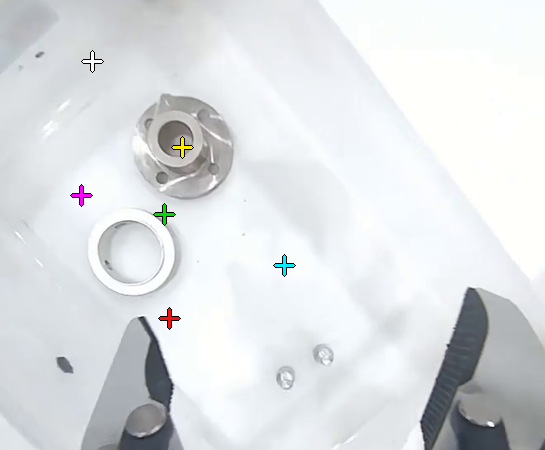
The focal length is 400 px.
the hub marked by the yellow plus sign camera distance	256 millimetres
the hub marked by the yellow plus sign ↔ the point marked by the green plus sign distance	43 millimetres
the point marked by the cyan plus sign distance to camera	259 millimetres
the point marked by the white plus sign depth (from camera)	268 millimetres
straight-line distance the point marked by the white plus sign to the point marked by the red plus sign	164 millimetres
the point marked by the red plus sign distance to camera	256 millimetres
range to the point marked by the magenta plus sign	263 millimetres
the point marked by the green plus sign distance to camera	263 millimetres
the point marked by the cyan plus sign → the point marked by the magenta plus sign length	131 millimetres
